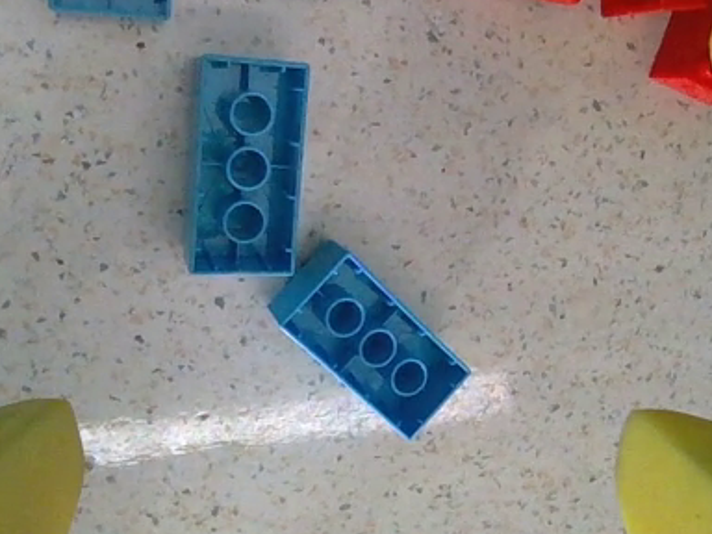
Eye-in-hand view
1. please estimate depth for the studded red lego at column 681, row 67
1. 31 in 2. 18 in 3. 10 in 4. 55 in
3
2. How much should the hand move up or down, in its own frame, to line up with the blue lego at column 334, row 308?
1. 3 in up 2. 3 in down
2
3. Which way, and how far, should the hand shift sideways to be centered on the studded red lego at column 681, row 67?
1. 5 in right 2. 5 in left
1
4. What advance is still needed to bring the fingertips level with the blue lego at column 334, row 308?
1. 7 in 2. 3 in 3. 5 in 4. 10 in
3
